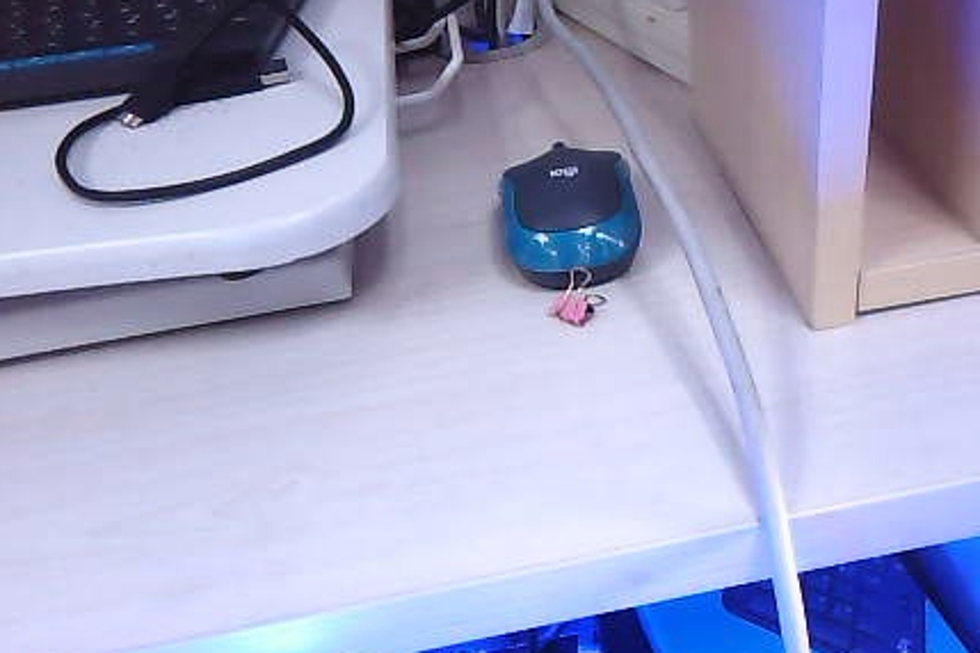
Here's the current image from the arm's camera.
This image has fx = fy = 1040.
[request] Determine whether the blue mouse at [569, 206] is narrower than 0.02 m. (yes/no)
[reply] No
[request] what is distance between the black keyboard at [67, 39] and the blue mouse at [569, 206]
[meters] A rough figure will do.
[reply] 0.26 m
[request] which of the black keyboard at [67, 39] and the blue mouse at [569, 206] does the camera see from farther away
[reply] The black keyboard
